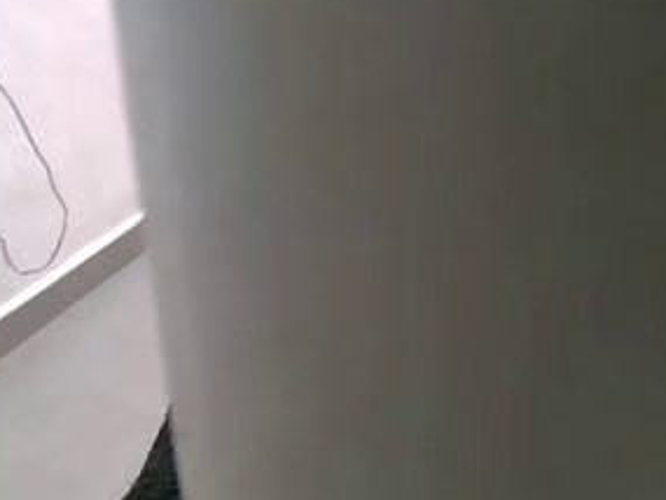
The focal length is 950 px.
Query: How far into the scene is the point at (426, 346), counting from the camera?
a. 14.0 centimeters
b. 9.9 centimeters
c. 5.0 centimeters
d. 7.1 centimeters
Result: c. 5.0 centimeters
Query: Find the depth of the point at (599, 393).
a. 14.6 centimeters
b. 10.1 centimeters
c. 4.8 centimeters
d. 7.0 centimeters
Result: c. 4.8 centimeters
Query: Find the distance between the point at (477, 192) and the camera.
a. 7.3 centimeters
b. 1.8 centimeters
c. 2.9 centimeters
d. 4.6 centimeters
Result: d. 4.6 centimeters
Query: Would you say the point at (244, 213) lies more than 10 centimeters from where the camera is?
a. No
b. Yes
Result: a. No
